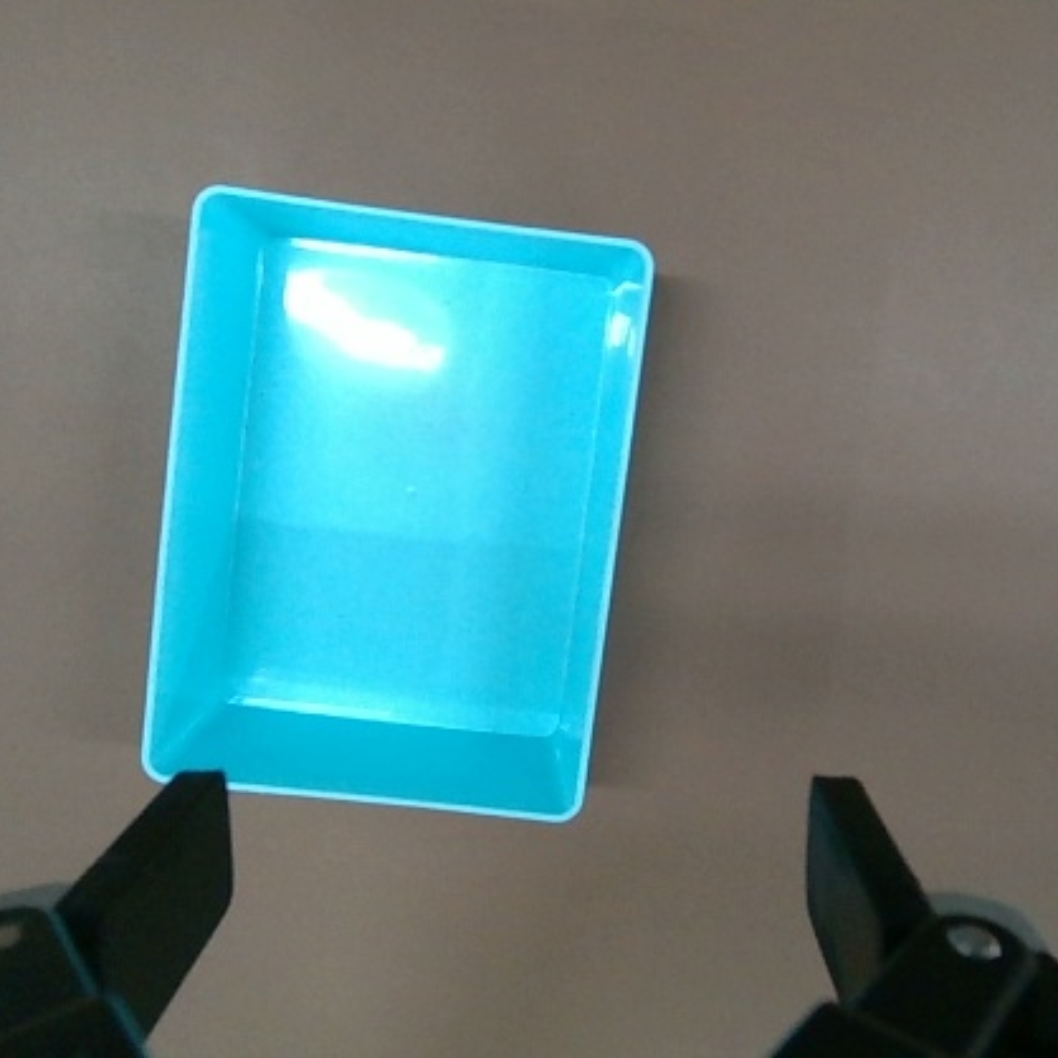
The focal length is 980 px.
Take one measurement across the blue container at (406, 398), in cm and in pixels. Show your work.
Physical size ≈ 24.7 cm
Edge pixels: (168, 480), (615, 534)
Size in the image = sqrt((615 - 168)^2 + (534 - 480)^2) = 450 px
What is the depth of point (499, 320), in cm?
61.7
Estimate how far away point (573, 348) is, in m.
0.62
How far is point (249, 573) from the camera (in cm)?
62.0
